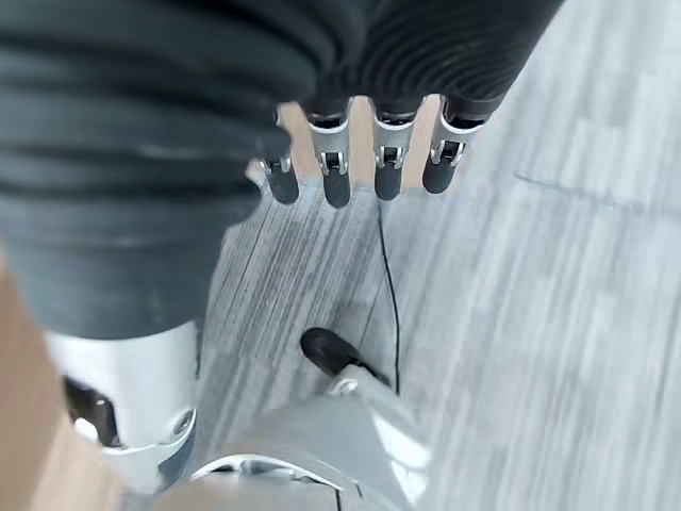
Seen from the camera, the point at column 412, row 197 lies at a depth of 65.4 cm.
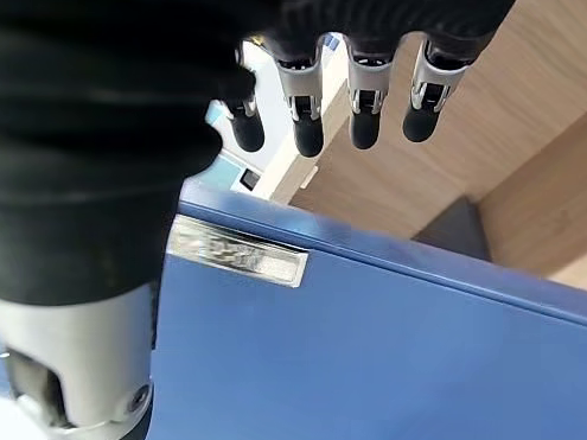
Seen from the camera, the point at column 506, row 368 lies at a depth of 13.4 cm.
